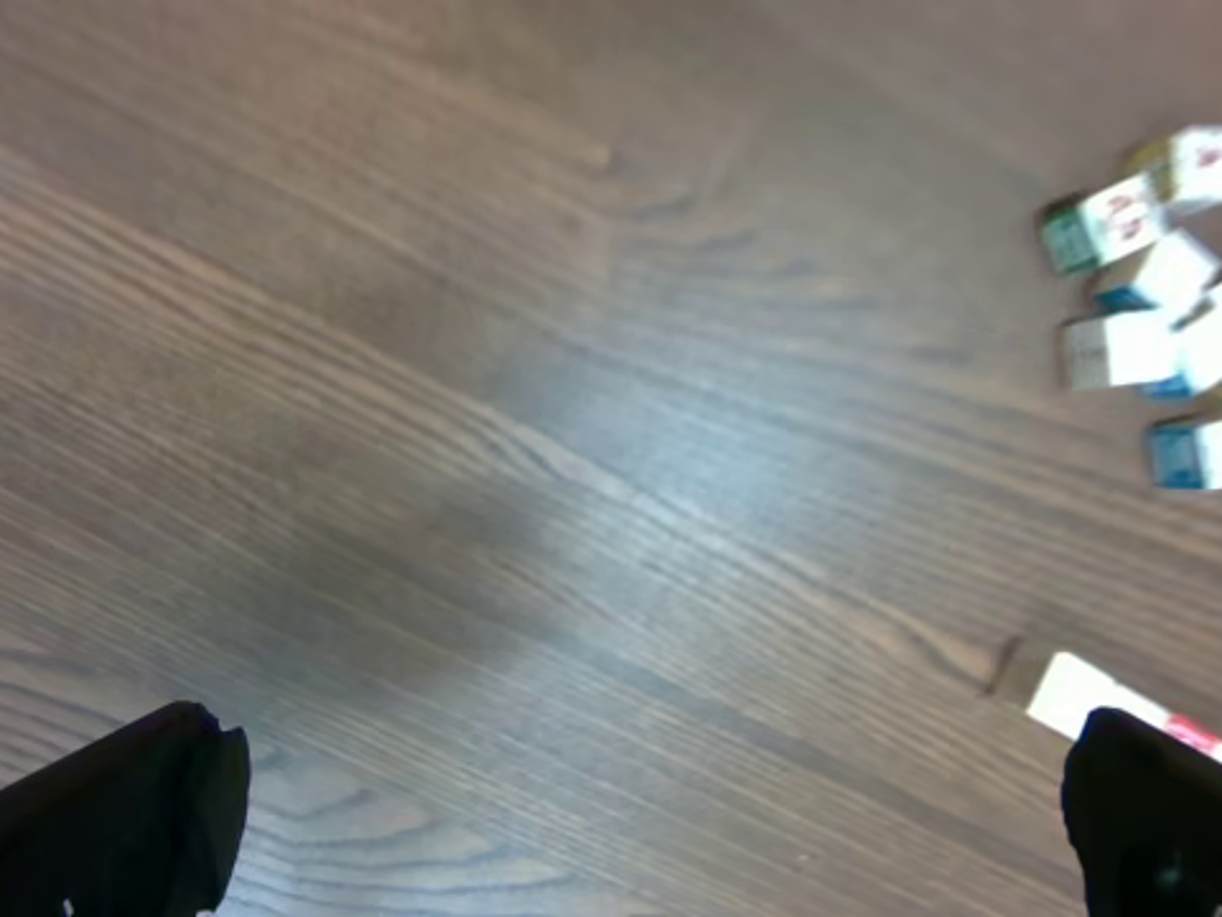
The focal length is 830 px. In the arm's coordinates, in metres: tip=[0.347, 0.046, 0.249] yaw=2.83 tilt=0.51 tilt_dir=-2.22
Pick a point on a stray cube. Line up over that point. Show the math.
Stray cube: pixel (1108, 225)
Where the gripper would land: (510, 556)
Offset right in the picture ≈ 0.254 m
Offset up in the picture ≈ 0.145 m
Picture right, in the arm's axes = (cos(yaw), sin(yaw)) = (cos(2.83), sin(2.83)) = (-0.952, 0.307)
Picture up, in the arm's axes = (-sin(yaw), cos(yaw)) = (-0.307, -0.952)
Move = offset right × picture right + offset up × picture up = 0.254 × (-0.952, 0.307) + 0.145 × (-0.307, -0.952) = (-0.286, -0.060) m
New position = tip + move = (0.347, 0.046) + (-0.286, -0.060) = (0.061, -0.014) m
Distance to move = √((-0.286)² + (-0.060)²) = 0.292 m
Already lined up (within 0.02 m)? 0.292 ≥ 0.02, so no
